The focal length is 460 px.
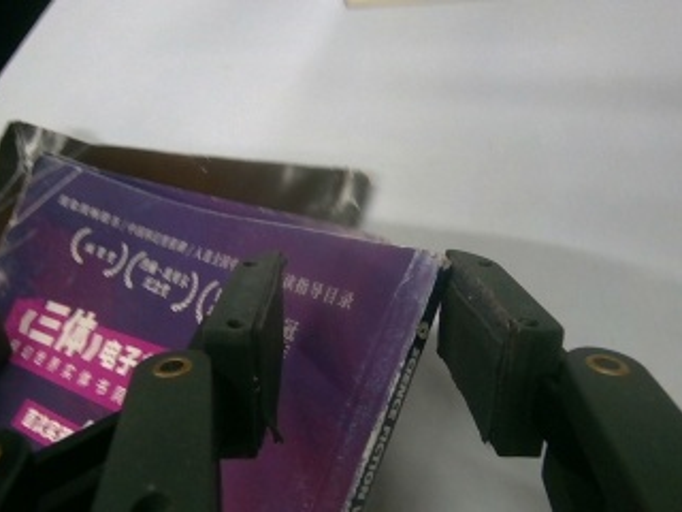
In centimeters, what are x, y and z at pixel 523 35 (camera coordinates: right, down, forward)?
(6.6, -8.1, 17.1)

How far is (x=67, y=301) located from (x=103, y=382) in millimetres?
39

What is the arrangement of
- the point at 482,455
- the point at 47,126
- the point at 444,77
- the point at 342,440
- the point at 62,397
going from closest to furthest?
the point at 342,440 → the point at 482,455 → the point at 62,397 → the point at 444,77 → the point at 47,126

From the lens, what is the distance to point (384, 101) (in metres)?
0.184

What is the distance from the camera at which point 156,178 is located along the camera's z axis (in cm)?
20.9

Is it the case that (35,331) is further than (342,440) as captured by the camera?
Yes

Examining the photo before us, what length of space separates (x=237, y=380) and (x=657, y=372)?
10.2 centimetres

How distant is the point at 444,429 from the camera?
0.127 meters

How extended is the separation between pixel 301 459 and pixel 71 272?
12.6 centimetres

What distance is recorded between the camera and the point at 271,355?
0.082m

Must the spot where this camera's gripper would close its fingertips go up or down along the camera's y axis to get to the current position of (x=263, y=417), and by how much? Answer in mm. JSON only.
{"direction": "down", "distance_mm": 20}

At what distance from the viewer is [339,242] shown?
11.1 centimetres

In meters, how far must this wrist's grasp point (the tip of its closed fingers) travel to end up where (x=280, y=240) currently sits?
0.027

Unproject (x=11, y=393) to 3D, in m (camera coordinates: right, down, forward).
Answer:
(-0.120, 0.050, 0.162)

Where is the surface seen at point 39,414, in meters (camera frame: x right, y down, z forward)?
(-0.104, 0.055, 0.154)

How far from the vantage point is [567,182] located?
0.467 ft

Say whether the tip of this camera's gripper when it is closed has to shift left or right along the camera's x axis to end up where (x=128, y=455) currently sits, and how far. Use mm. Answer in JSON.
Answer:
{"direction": "left", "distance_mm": 28}

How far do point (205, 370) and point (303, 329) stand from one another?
0.134 ft

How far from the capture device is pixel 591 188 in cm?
13.9

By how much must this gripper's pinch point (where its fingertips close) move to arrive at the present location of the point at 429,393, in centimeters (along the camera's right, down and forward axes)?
(2.1, 3.2, 2.0)

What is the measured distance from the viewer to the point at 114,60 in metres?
0.286

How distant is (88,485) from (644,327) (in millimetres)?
126

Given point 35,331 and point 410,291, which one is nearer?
point 410,291

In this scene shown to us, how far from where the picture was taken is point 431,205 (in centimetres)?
15.6

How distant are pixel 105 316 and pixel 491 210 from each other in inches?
5.32

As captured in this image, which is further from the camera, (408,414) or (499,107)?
(499,107)

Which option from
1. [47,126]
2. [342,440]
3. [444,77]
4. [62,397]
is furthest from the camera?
[47,126]
